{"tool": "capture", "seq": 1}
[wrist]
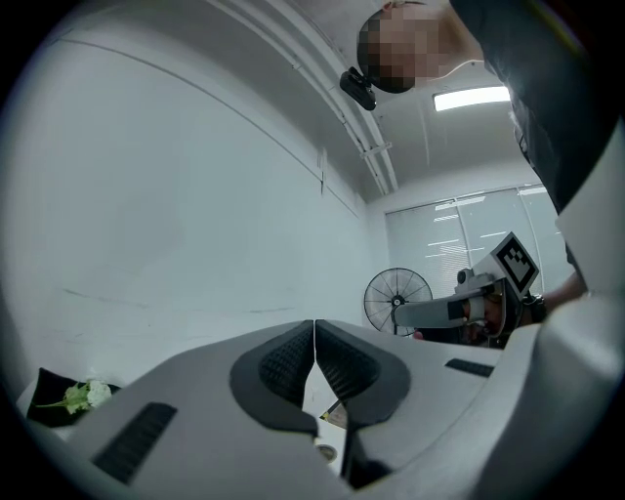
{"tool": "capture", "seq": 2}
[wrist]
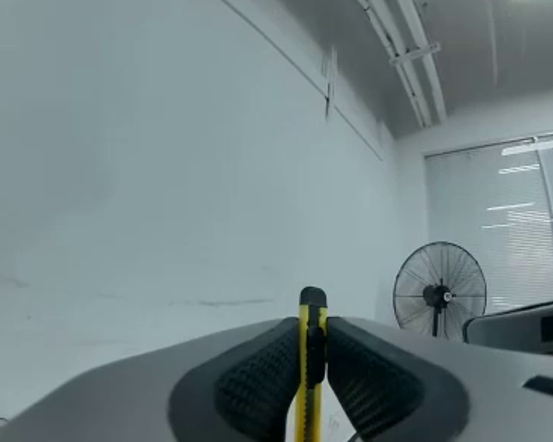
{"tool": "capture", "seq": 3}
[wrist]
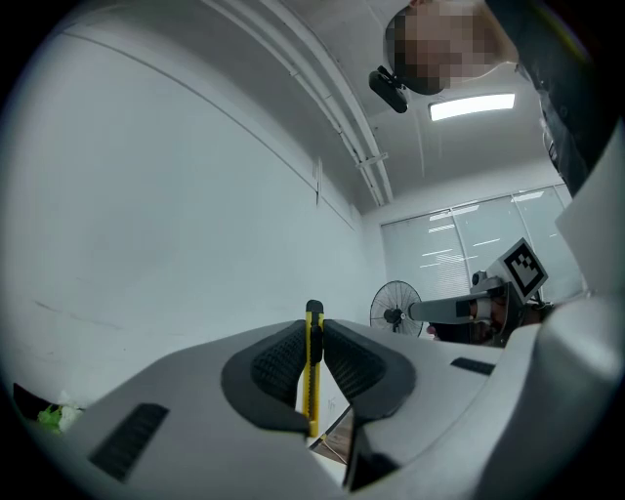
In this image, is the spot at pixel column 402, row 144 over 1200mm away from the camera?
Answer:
Yes.
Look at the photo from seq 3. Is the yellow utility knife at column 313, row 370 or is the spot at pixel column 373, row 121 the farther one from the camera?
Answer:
The spot at pixel column 373, row 121.
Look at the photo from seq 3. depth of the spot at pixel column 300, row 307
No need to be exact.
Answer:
849mm.
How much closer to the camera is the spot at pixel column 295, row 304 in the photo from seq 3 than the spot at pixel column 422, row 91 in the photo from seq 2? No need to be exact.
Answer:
734mm.
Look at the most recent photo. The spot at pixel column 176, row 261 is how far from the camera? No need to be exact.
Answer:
388mm.
